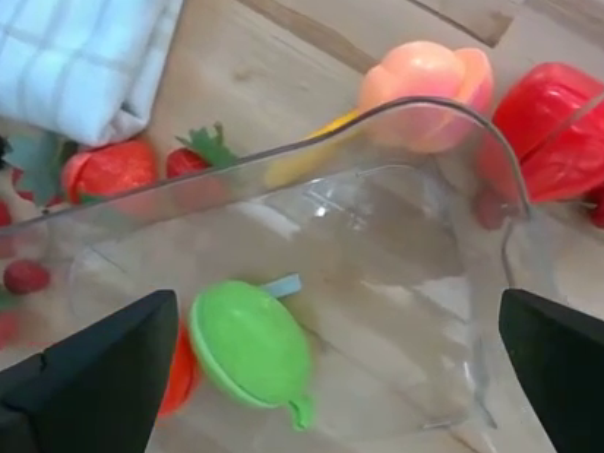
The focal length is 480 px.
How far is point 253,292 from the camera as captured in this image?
24.5cm

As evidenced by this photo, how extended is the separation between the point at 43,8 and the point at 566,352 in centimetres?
28.4

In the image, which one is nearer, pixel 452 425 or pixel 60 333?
pixel 452 425

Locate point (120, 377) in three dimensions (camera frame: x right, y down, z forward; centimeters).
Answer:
(-3.0, 2.5, 7.8)

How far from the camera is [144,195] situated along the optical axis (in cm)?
25.1

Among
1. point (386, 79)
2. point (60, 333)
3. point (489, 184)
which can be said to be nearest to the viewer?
point (386, 79)

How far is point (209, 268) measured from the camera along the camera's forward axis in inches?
10.83

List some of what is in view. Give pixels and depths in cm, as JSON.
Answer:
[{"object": "green fruit", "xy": [249, 349], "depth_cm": 23.0}]

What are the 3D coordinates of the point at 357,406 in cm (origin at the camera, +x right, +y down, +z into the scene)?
(3.1, 10.1, 26.5)

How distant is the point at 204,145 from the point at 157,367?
0.557 feet

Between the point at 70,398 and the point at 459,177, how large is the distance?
22.0 cm

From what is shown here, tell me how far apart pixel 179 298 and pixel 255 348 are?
0.072 metres

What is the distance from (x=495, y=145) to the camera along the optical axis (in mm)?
204

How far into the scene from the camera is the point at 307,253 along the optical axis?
26.4 centimetres

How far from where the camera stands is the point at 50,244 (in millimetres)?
293

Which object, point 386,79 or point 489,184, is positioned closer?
point 386,79

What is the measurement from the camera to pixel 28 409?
0.057m

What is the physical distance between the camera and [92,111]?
9.54 inches
